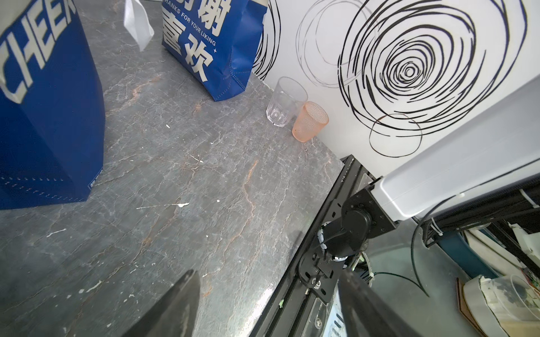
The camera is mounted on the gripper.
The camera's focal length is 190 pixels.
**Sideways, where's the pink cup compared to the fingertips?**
right 10.2 centimetres

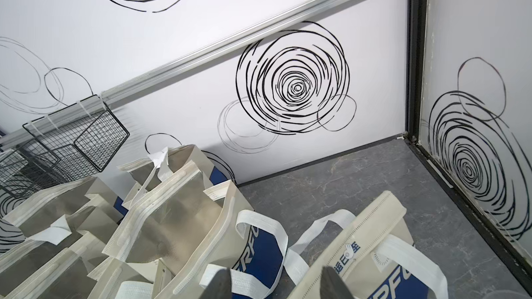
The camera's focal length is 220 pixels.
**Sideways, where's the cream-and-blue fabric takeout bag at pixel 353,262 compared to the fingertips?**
right 8.7 centimetres

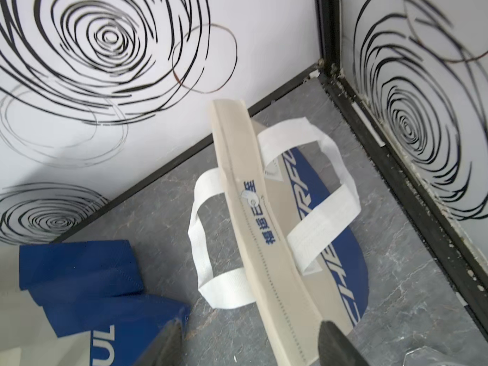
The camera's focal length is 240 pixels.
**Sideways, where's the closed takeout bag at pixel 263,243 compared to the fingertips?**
right 0.8 centimetres

